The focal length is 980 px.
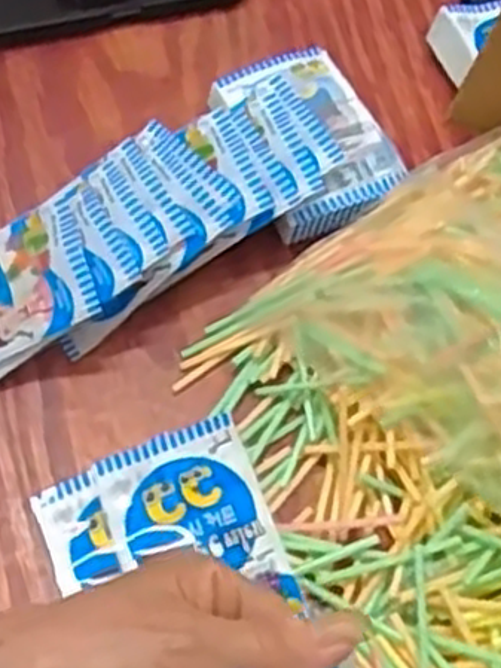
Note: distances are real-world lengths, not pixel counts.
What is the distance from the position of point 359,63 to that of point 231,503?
293mm

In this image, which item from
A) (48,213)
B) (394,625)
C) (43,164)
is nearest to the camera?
(394,625)

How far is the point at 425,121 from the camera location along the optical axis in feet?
1.899

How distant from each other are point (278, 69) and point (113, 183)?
0.420 ft

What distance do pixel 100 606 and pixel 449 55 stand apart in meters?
0.382

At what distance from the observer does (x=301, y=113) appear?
1.716ft

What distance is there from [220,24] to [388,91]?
4.34 inches

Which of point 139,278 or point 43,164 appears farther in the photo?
point 43,164

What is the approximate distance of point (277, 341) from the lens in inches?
18.98

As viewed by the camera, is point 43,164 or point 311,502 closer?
point 311,502

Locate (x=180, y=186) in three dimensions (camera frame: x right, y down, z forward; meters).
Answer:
(-0.035, -0.074, 0.489)

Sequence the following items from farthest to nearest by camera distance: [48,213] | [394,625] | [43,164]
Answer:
[43,164] > [48,213] > [394,625]

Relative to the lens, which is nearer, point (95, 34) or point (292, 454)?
point (292, 454)

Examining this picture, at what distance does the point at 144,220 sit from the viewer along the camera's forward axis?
18.76 inches

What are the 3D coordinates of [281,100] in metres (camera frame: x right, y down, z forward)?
(0.016, -0.125, 0.525)

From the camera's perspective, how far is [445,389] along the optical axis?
43.7 cm

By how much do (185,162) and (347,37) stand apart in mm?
166

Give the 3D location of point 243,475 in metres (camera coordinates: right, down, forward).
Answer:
(-0.004, 0.060, 0.426)

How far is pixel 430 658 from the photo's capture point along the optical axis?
1.370 ft

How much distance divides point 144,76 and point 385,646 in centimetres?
34.4

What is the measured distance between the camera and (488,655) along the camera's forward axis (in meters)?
0.411

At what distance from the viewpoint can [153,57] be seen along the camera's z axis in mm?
584

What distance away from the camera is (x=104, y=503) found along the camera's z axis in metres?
0.430
